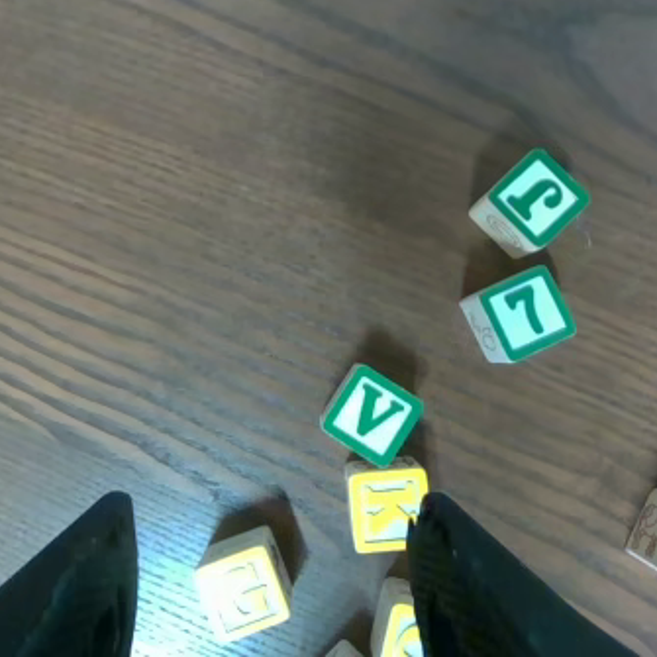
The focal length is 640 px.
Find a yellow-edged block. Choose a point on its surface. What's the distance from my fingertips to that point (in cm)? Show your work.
Where the fingertips would meet: at (260, 530), depth: about 9.5 cm
Yellow-edged block: at (387, 491), depth: about 24.5 cm
Forward = object depth - fingertip depth = 24.5 - 9.5 = 15.0 cm
Right of the fingertips: about 4.7 cm
Down from the fingertips: about 3.8 cm
Straight-line distance = sqrt(forward^2 + right^2 + down^2) = sqrt(15.0^2 + 4.7^2 + 3.8^2) = 16.2 cm
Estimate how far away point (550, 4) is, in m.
0.29
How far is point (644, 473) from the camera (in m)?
0.27
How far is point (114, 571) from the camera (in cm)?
8.5
